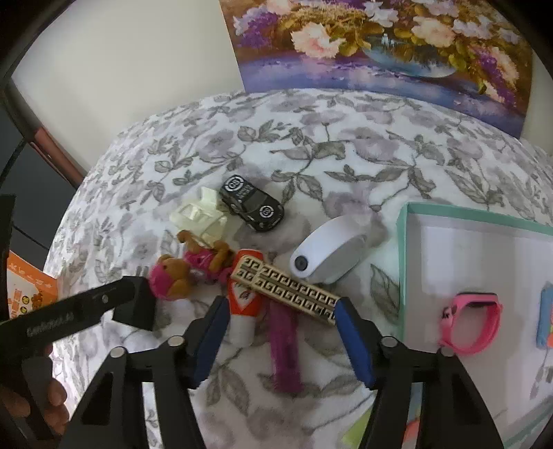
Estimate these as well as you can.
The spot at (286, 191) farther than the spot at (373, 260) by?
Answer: About 4.8 centimetres
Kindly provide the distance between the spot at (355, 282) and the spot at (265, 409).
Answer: About 12.4 centimetres
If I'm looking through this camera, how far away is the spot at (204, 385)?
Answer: About 14.3 centimetres
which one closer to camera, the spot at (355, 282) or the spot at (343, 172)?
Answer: The spot at (355, 282)
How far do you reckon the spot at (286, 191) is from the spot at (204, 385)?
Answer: About 19.9 centimetres
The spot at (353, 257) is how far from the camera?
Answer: About 15.4 centimetres
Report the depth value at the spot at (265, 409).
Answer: About 12.8 centimetres
